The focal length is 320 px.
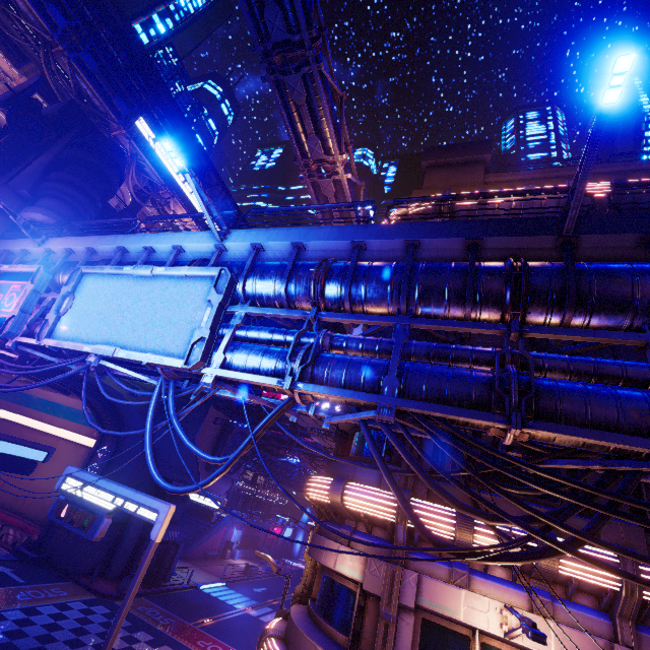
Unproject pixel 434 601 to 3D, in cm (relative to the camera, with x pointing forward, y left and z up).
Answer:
(832, -280, -709)

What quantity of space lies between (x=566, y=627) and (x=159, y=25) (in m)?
109

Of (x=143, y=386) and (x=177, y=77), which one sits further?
(x=177, y=77)

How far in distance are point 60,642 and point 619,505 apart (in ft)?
77.5

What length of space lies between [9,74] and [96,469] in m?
39.9

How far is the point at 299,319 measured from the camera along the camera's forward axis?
411 inches

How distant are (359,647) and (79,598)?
2174 cm

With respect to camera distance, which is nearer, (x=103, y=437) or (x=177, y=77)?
(x=103, y=437)

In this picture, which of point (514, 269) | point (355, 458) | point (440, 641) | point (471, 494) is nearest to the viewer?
point (471, 494)

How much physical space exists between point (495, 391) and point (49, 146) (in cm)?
2915

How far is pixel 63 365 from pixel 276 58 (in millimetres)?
15072

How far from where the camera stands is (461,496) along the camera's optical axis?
9398 mm

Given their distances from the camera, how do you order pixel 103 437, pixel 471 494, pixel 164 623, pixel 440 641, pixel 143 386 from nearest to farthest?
1. pixel 471 494
2. pixel 440 641
3. pixel 164 623
4. pixel 143 386
5. pixel 103 437

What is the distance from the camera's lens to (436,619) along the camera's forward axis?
852cm

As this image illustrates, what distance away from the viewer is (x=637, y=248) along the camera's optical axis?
726 cm

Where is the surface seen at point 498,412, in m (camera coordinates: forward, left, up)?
(6.83, -3.64, -1.85)

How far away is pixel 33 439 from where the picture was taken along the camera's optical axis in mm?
30953

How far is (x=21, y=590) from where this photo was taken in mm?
19016

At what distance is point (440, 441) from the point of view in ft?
23.5

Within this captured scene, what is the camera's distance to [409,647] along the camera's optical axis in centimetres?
829

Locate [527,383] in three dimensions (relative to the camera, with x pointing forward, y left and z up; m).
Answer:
(6.84, -4.27, -1.23)

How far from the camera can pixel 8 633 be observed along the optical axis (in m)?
15.0
